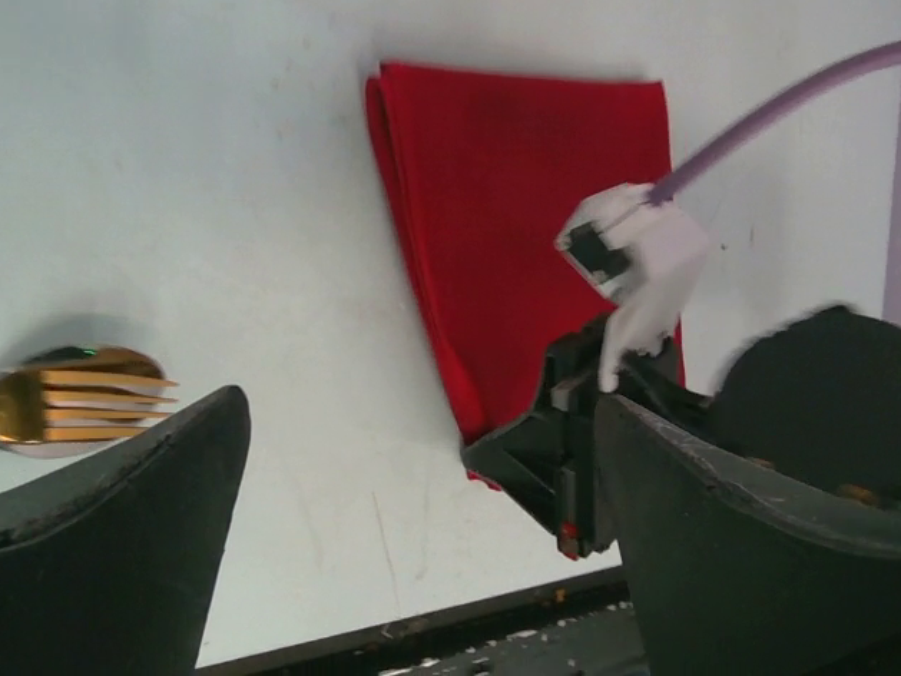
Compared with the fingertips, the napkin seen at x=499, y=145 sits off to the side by 45 millimetres to the right.
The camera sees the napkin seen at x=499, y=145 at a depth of 354 millimetres.
